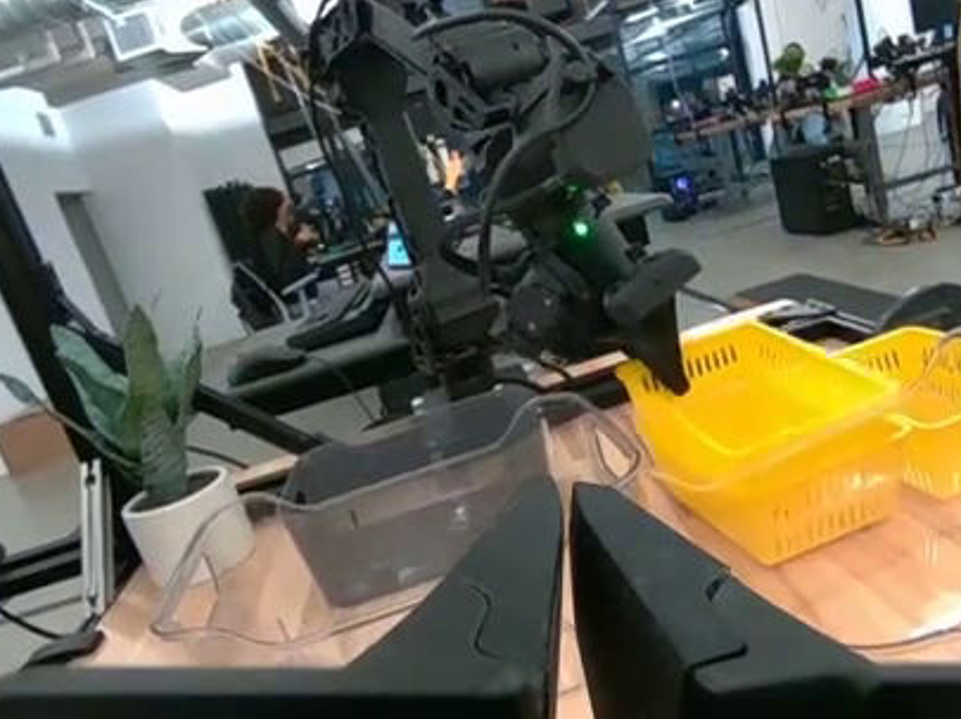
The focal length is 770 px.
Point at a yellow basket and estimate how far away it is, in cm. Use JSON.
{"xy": [748, 475], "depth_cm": 43.0}
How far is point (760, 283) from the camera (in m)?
3.584
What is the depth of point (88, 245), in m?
4.611
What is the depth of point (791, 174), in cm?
411.5
